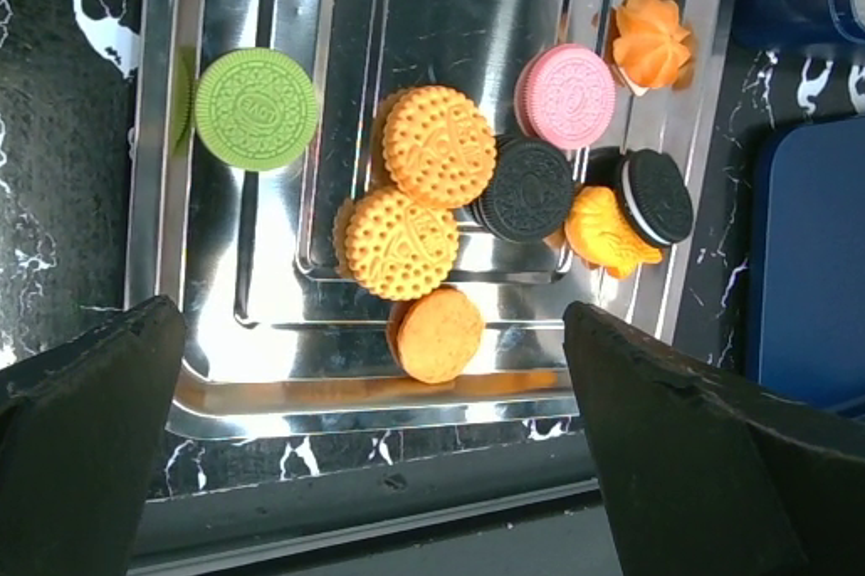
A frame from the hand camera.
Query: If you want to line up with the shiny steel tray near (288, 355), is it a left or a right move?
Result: Easy: left.
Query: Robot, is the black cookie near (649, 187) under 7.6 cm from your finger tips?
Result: No.
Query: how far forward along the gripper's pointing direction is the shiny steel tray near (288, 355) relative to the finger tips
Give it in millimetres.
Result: About 51 mm along the axis.
